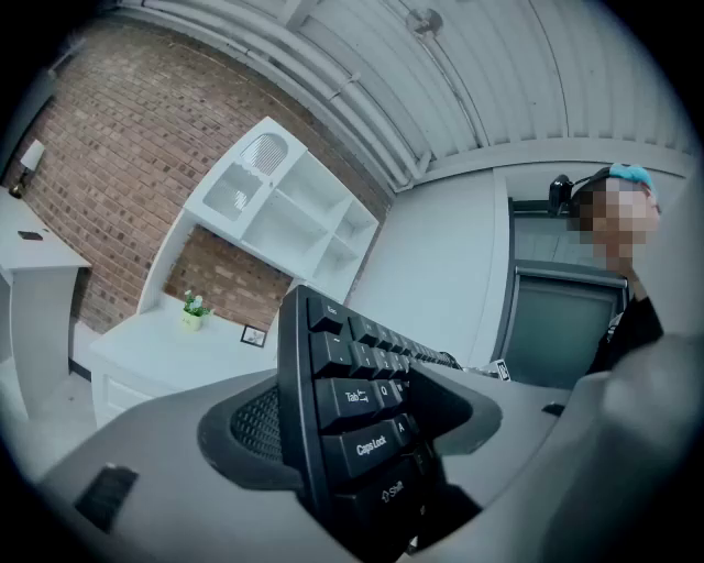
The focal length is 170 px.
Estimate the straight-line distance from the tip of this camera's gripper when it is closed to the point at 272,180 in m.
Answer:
0.826

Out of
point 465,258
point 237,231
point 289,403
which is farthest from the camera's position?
point 465,258

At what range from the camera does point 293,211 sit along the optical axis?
819 millimetres

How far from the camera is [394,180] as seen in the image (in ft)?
4.420

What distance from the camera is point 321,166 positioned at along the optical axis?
79.4 centimetres

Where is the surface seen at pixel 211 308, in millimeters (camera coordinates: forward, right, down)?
(762, -783, 153)

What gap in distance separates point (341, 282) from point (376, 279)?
0.371 m

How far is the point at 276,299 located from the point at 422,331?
0.917m

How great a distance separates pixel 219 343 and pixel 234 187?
0.789 m

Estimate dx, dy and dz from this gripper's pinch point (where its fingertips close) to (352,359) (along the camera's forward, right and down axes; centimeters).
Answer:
(-1.7, -0.8, -0.7)

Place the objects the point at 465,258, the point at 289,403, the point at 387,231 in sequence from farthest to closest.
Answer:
the point at 387,231
the point at 465,258
the point at 289,403

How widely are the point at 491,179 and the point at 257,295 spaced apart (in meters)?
1.809

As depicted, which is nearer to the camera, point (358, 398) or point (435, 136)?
point (358, 398)

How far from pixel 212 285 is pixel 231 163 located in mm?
626

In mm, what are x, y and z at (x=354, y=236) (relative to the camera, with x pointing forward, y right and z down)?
(1184, 19, -322)

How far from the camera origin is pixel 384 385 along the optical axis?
9.4 cm

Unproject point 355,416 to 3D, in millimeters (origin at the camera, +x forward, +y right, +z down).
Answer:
(66, 2, 64)

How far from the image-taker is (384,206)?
1518mm

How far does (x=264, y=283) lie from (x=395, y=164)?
131.6 cm

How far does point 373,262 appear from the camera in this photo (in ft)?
4.693

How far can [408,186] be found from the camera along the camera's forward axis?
4.221 ft

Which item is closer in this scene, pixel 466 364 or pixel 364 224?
pixel 466 364

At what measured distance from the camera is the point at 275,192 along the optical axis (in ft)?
2.294

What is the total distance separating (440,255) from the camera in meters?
1.020

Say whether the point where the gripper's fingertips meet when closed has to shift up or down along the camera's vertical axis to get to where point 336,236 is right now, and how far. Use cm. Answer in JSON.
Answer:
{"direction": "up", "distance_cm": 30.5}

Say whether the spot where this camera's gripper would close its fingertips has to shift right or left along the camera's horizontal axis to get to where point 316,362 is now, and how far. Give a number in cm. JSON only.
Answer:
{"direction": "left", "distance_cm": 2.7}
